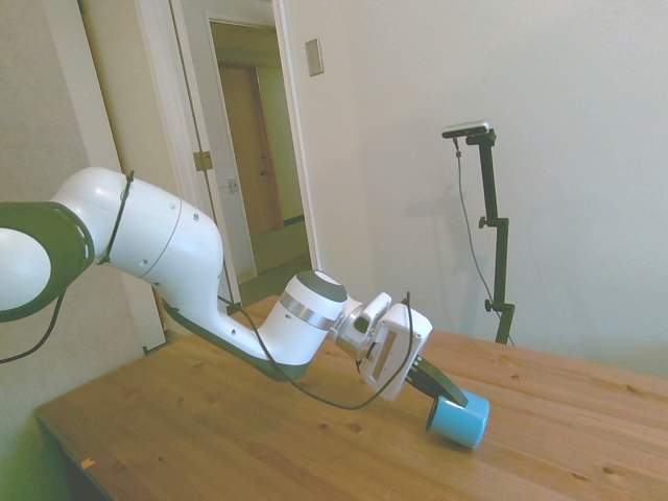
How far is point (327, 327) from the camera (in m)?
0.635
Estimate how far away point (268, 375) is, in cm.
62.1
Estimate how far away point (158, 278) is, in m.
0.493
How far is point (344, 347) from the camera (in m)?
0.689
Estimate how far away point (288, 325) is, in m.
0.617
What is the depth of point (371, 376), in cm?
73.0
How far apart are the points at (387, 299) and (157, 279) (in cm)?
34.4
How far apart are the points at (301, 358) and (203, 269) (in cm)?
21.4
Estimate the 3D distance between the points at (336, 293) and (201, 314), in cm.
20.0
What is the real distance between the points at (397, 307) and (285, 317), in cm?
17.2
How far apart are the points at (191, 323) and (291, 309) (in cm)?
14.6
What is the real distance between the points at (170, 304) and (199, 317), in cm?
4.1
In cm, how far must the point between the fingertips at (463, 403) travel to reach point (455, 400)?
1.9
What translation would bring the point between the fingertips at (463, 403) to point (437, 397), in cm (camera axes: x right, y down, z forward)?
-3.7, -0.5, 1.3
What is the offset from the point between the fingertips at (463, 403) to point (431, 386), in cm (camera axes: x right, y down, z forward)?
-4.6, -2.0, 1.7
